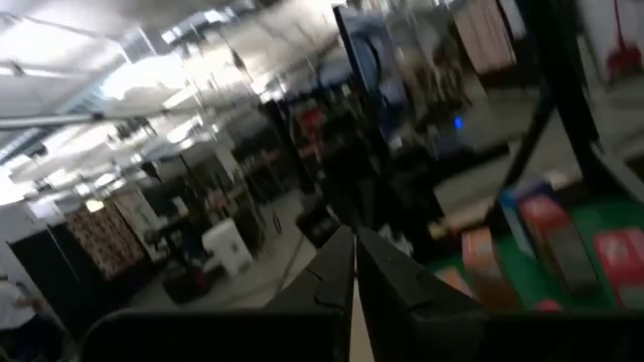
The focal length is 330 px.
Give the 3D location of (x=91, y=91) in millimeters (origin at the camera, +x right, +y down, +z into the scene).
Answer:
(-2641, -1052, 3643)

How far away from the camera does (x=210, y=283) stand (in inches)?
163.22

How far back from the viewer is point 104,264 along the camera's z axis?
16.286 ft

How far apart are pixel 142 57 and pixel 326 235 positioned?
13.871 ft

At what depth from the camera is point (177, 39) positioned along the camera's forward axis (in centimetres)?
379.7

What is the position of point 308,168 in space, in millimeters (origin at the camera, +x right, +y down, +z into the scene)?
(-65, -62, 1291)

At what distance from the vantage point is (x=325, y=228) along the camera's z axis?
16.65 inches

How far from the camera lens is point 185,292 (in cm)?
395.4

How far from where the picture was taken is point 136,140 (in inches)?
198.82

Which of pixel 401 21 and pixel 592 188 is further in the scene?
pixel 401 21

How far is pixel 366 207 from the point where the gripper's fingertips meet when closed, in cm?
27.2

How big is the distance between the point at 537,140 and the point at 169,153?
5.41m

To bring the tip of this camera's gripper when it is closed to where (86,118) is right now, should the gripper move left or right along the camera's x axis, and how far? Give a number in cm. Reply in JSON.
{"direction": "left", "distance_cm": 260.4}

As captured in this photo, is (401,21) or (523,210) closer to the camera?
(523,210)

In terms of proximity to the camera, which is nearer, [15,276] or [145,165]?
[15,276]

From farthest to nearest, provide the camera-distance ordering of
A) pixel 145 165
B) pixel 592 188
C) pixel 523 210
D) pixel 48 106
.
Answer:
pixel 145 165 > pixel 48 106 > pixel 592 188 > pixel 523 210

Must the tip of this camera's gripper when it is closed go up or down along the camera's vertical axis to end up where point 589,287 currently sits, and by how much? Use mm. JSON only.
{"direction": "down", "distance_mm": 123}

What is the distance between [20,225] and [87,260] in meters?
0.94

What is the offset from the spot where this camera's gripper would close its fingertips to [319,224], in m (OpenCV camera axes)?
(-0.017, 0.034, 0.315)

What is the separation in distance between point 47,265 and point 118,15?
3504 mm

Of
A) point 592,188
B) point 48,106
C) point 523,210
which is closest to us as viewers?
point 523,210

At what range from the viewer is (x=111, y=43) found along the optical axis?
11.293 feet

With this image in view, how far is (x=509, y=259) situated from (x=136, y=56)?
14.163ft

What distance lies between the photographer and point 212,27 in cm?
389.4

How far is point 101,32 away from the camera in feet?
10.76

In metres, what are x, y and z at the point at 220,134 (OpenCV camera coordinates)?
(-1.658, -0.795, 5.191)

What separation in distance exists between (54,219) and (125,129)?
1.66 m
